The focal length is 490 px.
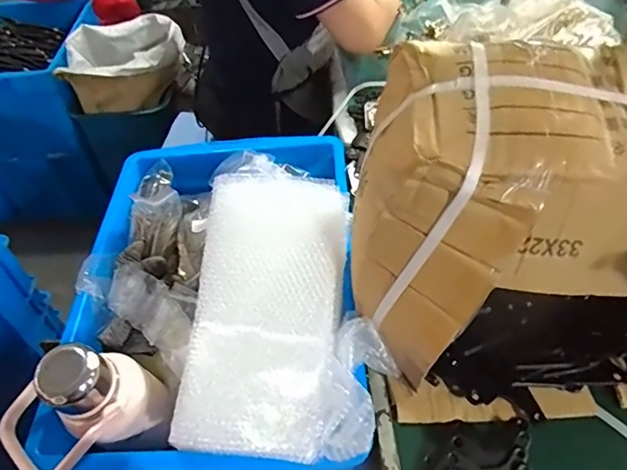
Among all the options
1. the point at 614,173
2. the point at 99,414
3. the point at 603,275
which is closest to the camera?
the point at 614,173

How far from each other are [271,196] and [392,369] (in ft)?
0.78

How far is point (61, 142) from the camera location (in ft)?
5.14

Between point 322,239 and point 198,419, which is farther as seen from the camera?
point 322,239

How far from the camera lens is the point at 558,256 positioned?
0.44 m

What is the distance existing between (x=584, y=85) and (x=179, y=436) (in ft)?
1.63

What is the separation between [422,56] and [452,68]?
3.0cm

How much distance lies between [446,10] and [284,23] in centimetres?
45.5

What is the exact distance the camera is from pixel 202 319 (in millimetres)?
539

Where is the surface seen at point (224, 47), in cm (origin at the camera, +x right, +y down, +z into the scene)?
(-18.4, -38.2, 101.8)

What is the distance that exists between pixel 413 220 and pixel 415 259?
0.04 m

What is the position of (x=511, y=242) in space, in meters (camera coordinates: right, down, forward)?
(0.164, 0.007, 0.417)

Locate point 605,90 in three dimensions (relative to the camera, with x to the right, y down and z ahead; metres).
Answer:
(0.250, -0.124, 0.442)

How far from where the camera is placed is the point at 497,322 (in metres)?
0.53

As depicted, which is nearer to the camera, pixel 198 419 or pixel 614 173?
pixel 614 173

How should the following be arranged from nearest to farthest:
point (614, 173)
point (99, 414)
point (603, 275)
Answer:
point (614, 173) < point (603, 275) < point (99, 414)

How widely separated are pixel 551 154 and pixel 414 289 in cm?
16.3

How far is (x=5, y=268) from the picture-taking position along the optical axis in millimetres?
1045

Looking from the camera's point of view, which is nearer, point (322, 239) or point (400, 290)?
point (400, 290)

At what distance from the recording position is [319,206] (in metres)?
0.56

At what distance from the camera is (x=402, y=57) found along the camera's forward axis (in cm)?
46.6

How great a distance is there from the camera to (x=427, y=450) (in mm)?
514

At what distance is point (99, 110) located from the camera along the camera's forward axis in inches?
58.38
